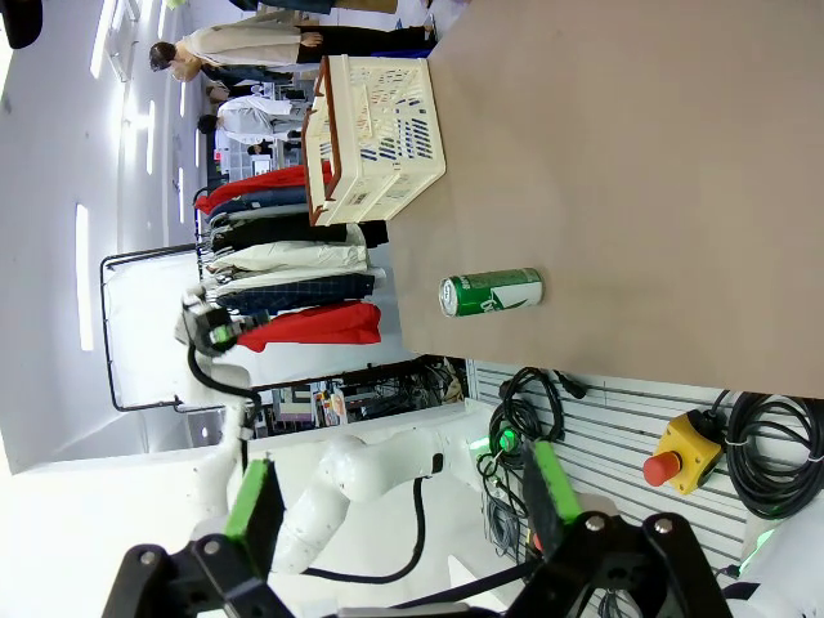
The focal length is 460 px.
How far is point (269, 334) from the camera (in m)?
2.132
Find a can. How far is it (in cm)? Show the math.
Position in the image: (484, 292)
Opposite edges: (439, 299), (542, 284)
Span in pixels = √((542 − 439)² + (299 − 284)²) = 104 px
Physical span ≈ 13.9 cm
Depth = focal length × physical span ÷ span in pixels = 460 × 13.9 ÷ 104 = 61.5 cm
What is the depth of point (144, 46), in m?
4.094
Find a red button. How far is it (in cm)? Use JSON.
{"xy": [662, 466], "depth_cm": 47.5}
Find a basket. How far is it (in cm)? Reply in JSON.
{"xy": [370, 122], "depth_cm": 77.3}
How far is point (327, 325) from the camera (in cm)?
214.9
